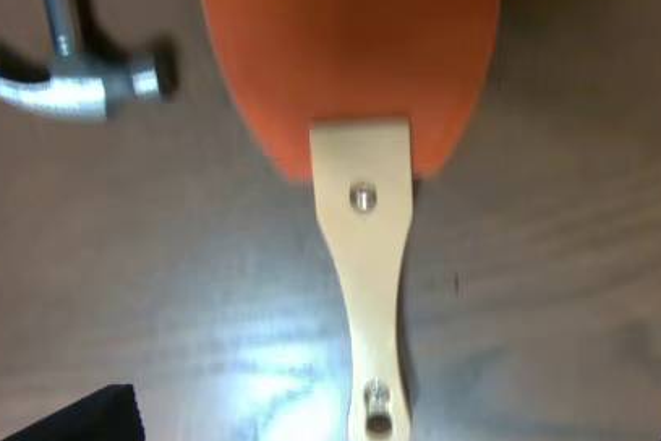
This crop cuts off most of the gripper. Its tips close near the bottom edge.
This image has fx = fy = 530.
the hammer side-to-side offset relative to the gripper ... 10.1 cm to the left
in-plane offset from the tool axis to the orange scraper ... 1.1 cm to the left and 6.0 cm up
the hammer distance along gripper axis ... 10.7 cm
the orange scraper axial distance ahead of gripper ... 11.0 cm
